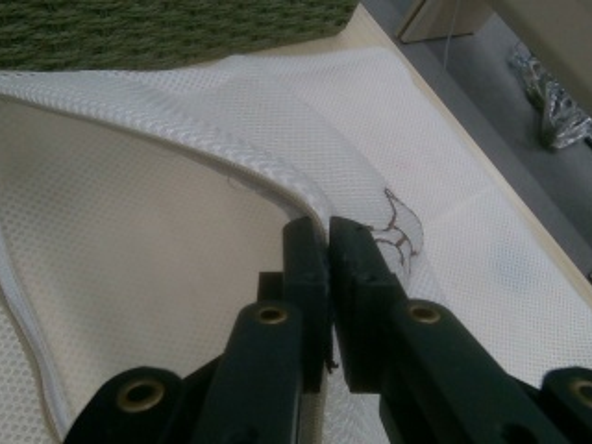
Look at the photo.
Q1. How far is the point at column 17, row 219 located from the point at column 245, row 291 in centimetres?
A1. 14

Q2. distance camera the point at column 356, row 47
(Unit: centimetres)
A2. 41

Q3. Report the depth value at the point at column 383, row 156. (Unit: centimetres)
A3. 36

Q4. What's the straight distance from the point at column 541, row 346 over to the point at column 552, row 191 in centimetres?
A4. 120

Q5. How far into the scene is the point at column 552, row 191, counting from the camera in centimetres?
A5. 133

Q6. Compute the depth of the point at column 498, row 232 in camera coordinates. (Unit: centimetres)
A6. 37

